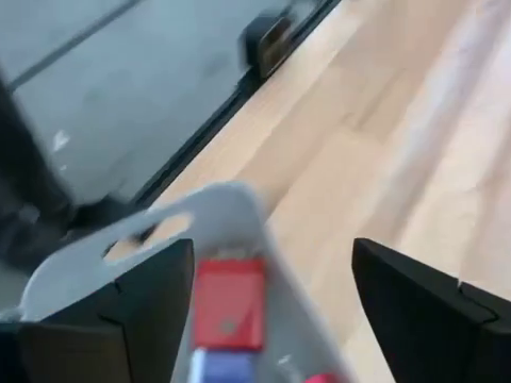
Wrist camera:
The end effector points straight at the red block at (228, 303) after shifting seventeen millimetres to the left and eighty-four millimetres down.
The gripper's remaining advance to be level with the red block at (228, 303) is eighty-one millimetres.
